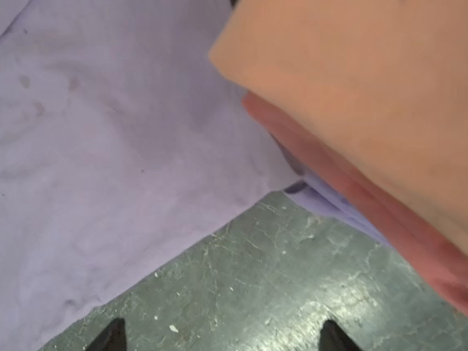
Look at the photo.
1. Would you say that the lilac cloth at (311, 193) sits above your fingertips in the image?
yes
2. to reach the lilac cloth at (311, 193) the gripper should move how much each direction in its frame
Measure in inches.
2.0 inches right, 0.3 inches up, 2.8 inches forward
